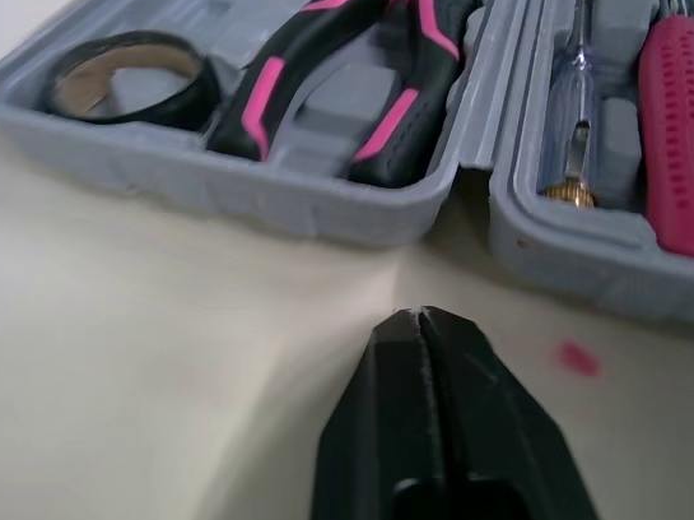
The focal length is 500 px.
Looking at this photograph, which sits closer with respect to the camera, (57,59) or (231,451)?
(231,451)

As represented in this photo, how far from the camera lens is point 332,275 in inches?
4.50

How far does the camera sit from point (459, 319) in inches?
3.56

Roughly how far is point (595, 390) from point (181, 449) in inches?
3.16

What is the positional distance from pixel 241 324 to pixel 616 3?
152 millimetres

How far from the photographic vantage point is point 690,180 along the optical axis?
107mm

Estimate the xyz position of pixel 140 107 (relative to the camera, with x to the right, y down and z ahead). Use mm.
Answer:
(-54, -40, 135)

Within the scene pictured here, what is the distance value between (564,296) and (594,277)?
0.01m

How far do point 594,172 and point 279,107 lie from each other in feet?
0.26

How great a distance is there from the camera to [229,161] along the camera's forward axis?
0.351 ft

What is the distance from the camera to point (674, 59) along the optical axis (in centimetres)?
13.5

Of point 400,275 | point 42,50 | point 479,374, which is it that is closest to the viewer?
point 479,374

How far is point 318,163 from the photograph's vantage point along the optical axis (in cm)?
13.0

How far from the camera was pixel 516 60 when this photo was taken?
0.434 ft

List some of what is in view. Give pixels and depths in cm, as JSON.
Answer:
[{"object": "slim tester screwdriver", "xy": [573, 107], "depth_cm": 12.8}]

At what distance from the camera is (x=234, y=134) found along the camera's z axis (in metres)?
0.12

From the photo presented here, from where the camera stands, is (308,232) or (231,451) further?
(308,232)

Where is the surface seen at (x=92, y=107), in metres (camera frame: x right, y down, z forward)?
(-0.068, -0.041, 0.138)
